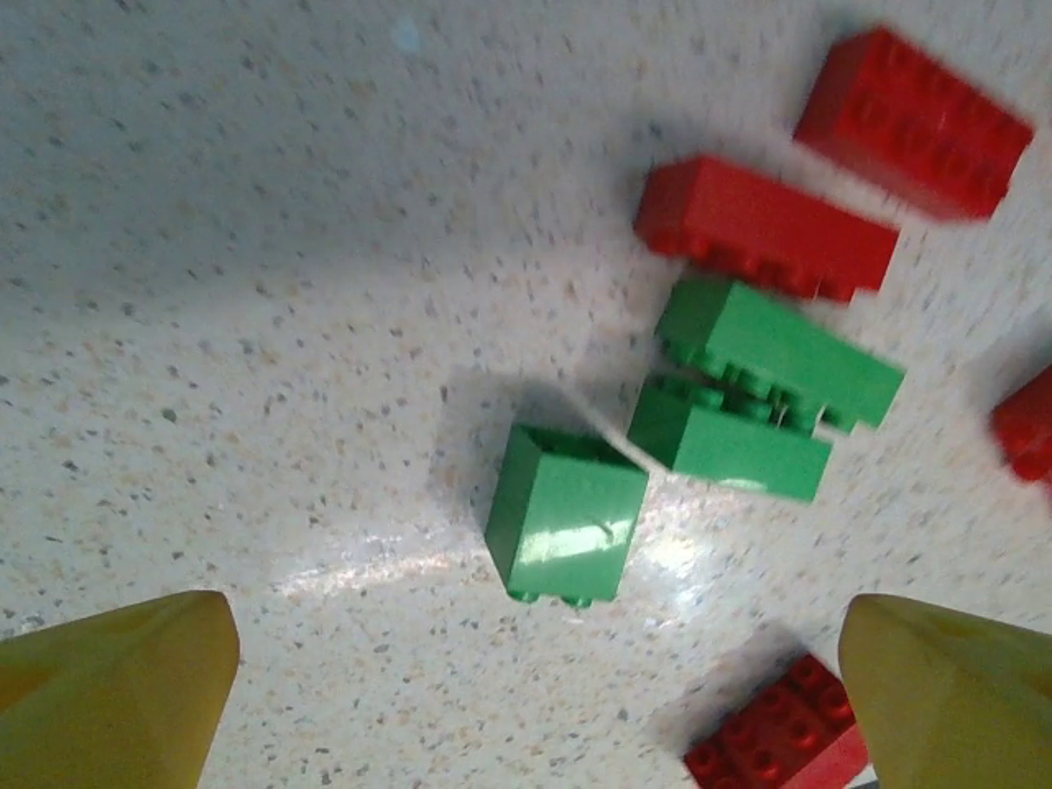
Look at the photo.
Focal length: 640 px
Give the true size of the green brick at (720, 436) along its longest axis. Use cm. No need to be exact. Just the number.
6
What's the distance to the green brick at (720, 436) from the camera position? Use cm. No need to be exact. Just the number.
17
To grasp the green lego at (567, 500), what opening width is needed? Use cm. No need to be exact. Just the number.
4
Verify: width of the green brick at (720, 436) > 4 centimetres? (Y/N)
N
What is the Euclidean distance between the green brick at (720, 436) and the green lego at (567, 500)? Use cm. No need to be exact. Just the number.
5
